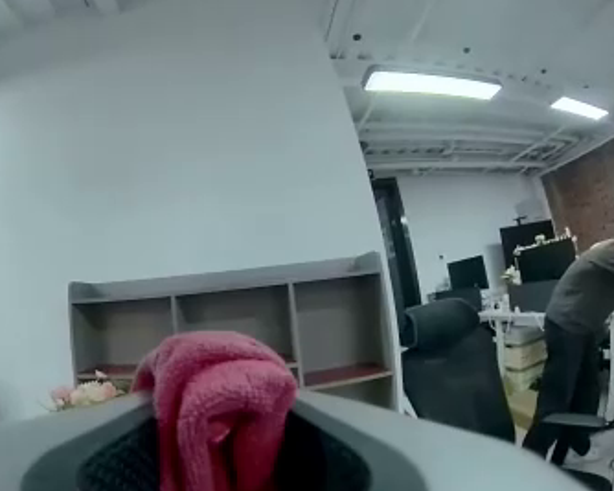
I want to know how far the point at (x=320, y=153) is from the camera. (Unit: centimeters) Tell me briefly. About 97.7 cm.
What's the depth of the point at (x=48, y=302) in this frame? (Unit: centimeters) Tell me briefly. About 66.8 cm from the camera.
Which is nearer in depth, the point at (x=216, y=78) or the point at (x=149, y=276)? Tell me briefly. the point at (x=149, y=276)
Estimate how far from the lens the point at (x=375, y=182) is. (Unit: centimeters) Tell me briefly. Approximately 420.5 cm.
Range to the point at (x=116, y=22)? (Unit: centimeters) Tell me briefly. 94.5 cm or so.
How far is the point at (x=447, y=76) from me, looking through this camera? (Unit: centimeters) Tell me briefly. The point at (x=447, y=76) sits about 176.2 cm away.
